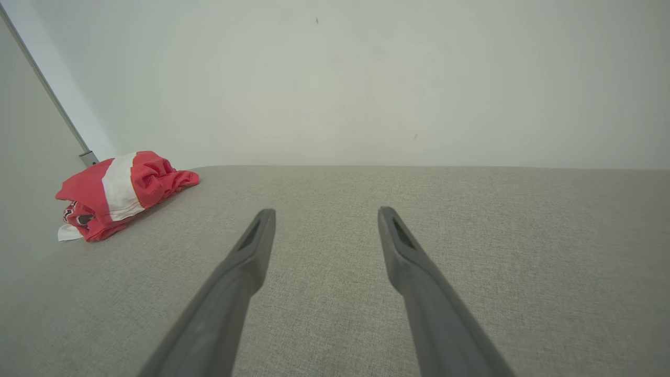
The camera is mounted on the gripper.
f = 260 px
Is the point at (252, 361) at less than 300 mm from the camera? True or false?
true

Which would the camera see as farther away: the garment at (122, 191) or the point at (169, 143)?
The point at (169, 143) sits farther back.

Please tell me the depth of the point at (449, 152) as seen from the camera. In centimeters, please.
It's about 53.7 cm away.

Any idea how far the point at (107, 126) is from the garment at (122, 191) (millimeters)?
Roughly 794 mm.

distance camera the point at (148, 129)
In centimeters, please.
I'd say 83.9 cm.

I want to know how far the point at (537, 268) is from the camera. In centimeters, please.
21.0 cm from the camera.

